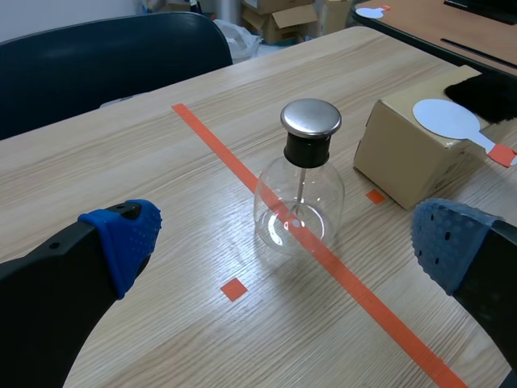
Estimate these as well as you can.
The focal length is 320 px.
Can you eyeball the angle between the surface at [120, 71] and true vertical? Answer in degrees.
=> about 29°
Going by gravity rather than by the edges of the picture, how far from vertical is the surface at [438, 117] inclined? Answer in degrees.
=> about 88°
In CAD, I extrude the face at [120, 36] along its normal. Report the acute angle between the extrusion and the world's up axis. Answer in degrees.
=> about 36°
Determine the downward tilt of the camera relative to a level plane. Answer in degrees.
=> about 50°
